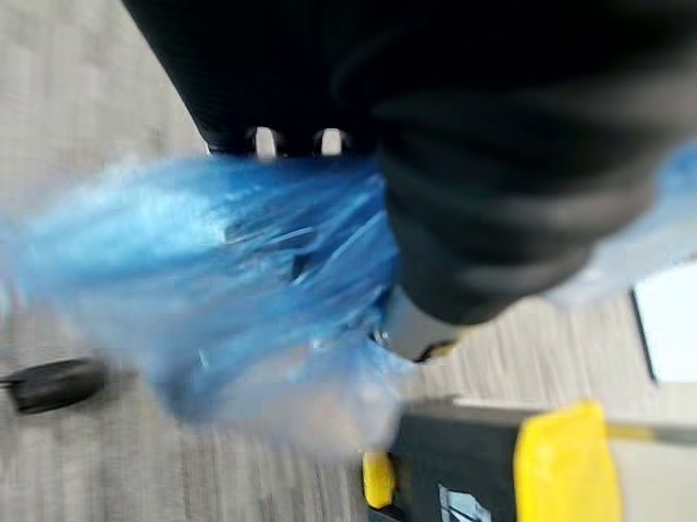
**Question:** Distance, the point at (x=187, y=186) to the point at (x=379, y=369)? Report lengths in millimeters. A rough figure will do.
**Answer:** 89 millimetres

**Question:** What's the depth of the point at (x=115, y=386) in this frame? Report lengths in millimeters. A rough figure will do.
**Answer:** 508 millimetres

**Question:** Is the point at (x=471, y=384) more distant from the camera than 2100 millimetres?
**Answer:** no

